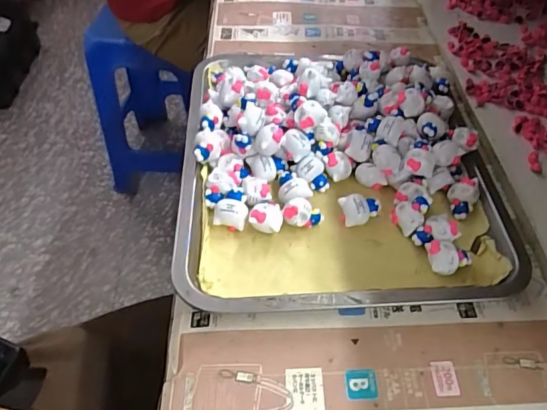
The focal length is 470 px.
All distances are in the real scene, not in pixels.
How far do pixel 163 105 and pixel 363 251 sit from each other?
1.46m

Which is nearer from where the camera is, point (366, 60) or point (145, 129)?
point (366, 60)

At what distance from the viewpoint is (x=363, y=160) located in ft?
1.36

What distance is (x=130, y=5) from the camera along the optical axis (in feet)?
3.54

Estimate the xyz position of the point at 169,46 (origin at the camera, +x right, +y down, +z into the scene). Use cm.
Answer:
(-22.6, -34.7, 107.7)

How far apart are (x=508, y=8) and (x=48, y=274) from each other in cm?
115.8

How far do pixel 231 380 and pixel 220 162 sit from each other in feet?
0.60

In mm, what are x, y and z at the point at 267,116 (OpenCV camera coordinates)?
(-4, -78, 423)

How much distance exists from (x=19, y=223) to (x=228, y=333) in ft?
4.07

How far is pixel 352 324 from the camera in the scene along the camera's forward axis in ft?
1.07

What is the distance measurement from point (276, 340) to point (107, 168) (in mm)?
1336

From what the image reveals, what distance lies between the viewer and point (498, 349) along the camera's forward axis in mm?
312

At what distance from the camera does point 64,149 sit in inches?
63.27

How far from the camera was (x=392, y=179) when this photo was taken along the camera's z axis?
15.87 inches

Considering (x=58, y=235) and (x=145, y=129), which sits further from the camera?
(x=145, y=129)

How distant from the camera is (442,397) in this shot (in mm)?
291

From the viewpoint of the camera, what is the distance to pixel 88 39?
1154mm

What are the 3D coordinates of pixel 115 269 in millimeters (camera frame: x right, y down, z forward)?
(-402, 167, 1240)

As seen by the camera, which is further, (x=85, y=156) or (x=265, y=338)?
(x=85, y=156)

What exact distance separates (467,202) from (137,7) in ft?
3.05

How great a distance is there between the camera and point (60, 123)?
1710 mm

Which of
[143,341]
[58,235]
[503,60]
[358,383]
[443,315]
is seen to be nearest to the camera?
[358,383]

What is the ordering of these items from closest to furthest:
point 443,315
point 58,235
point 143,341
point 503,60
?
1. point 443,315
2. point 143,341
3. point 503,60
4. point 58,235
